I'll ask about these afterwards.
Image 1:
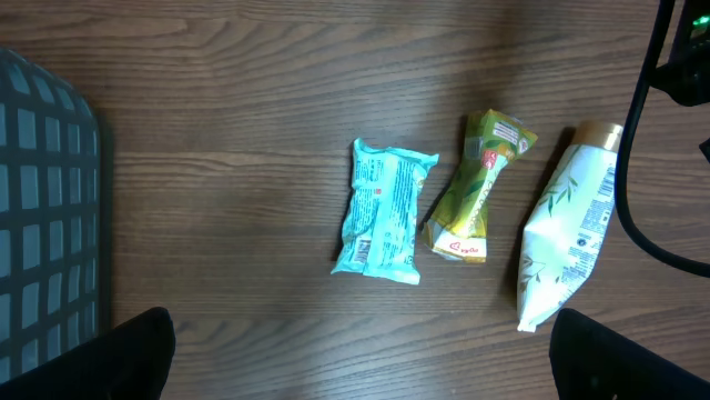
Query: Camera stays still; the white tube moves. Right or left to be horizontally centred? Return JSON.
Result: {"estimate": "left"}
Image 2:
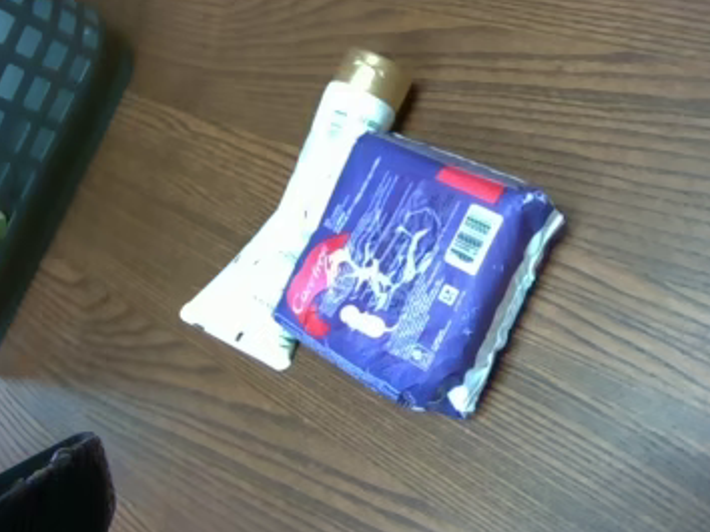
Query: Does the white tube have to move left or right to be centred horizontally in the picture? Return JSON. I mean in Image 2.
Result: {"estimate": "right"}
